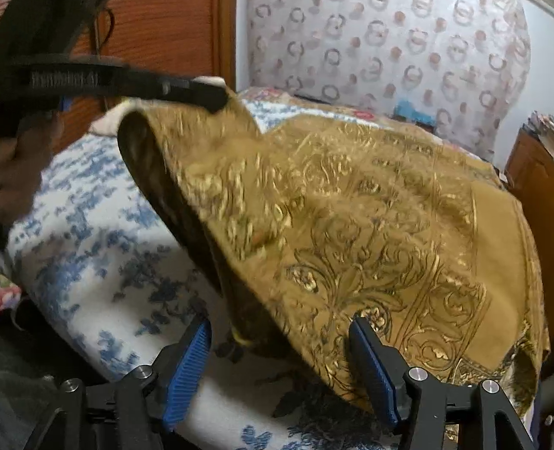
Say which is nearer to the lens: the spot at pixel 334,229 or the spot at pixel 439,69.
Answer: The spot at pixel 334,229 is the nearer one.
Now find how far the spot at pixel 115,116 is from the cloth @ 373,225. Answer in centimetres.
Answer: The distance is about 50.1 centimetres.
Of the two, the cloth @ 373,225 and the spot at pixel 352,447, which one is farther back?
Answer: I think the cloth @ 373,225.
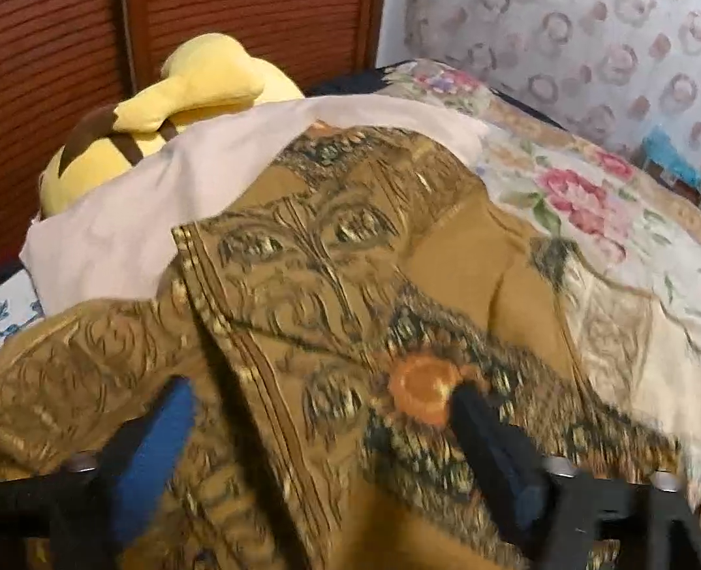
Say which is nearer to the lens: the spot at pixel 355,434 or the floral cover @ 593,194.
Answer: The spot at pixel 355,434 is the nearer one.
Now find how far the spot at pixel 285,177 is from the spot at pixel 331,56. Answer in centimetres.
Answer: The distance is about 96.0 centimetres.
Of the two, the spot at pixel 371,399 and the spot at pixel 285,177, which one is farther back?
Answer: I think the spot at pixel 285,177.
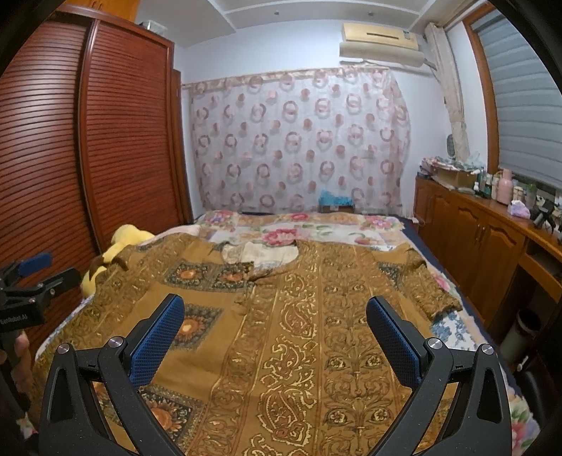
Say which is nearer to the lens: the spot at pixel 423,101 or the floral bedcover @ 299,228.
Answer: The floral bedcover @ 299,228 is the nearer one.
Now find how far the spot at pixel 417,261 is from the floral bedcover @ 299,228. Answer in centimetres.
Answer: The distance is about 100.0 centimetres.
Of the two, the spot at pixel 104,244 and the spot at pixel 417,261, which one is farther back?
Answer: I think the spot at pixel 104,244.
